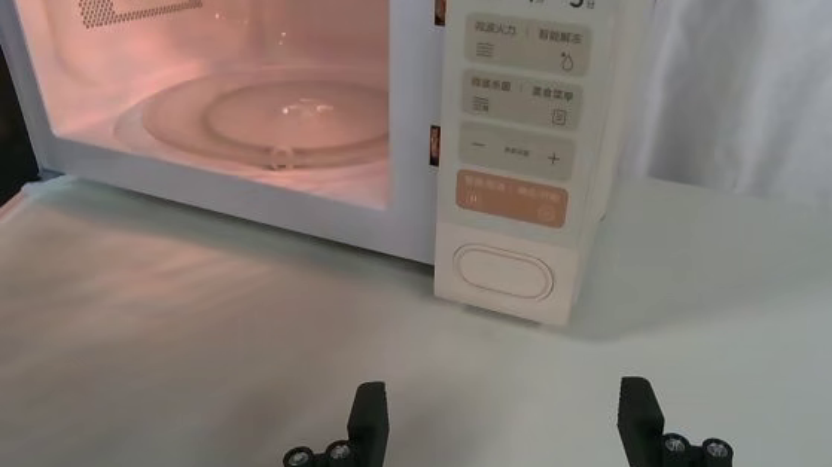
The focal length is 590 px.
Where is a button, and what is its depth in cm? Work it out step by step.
Position in the image: (506, 274)
Edge pixels: (454, 261), (553, 283)
Apparent size = √((553 − 454)² + (283 − 261)²) = 101 px
Physical size ≈ 5.6 cm
Distance from the camera = focal length × physical size / apparent size = 590 × 5.6 / 101 = 32.7 cm
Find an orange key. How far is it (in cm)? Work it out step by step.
Position in the image: (514, 200)
Edge pixels: (457, 187), (566, 210)
Apparent size = √((566 − 457)² + (210 − 187)²) = 111 px
Physical size ≈ 5.8 cm
Distance from the camera = focal length × physical size / apparent size = 590 × 5.8 / 111 = 30.8 cm
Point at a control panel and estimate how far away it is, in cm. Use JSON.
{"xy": [536, 67], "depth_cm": 26.8}
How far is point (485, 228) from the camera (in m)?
0.314
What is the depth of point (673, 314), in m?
0.369
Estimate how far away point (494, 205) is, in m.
0.306
